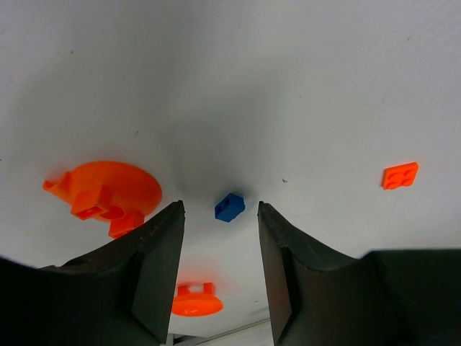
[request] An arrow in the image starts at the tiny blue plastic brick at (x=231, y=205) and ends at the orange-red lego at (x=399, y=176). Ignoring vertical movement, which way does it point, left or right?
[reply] right
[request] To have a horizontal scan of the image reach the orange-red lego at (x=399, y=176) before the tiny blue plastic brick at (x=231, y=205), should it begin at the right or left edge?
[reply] right
